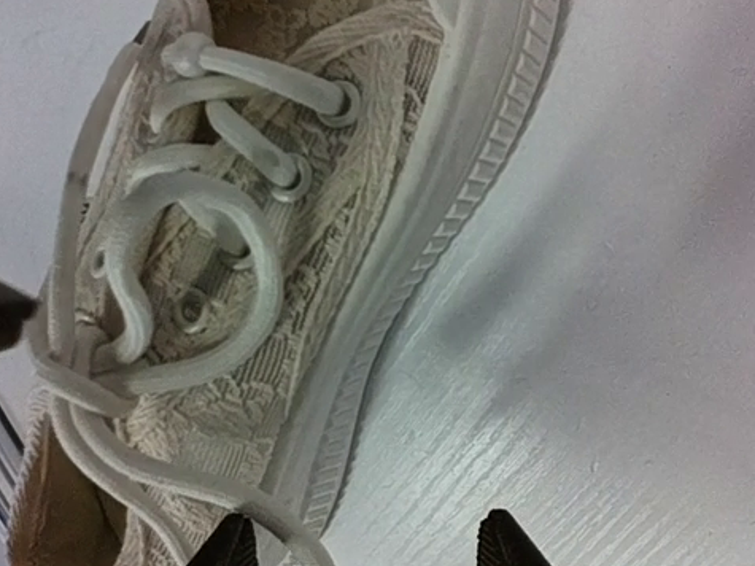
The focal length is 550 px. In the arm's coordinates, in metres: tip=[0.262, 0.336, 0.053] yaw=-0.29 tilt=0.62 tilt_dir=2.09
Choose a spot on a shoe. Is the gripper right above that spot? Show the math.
Shoe: pixel (321, 102)
Spot straight below the gripper: (468, 438)
Offset right in the image ≈ -0.012 m
Offset up in the image ≈ 0.080 m
Image right, in the arm's axes = (cos(yaw), sin(yaw)) = (cos(-0.29), sin(-0.29)) = (0.958, -0.286)
Image up, in the arm's axes = (-sin(yaw), cos(yaw)) = (0.286, 0.958)
Move = offset right * image right + offset up * image up = -0.012 * (0.958, -0.286) + 0.080 * (0.286, 0.958) = (0.011, 0.080) m
Goal = tip + move = (0.262, 0.336) + (0.011, 0.080) = (0.273, 0.416) m
Length of the move = sqrt(0.011^2 + 0.080^2) = 0.081 m
Lined up (within 0.02 m)? 0.081 >= 0.02, so no
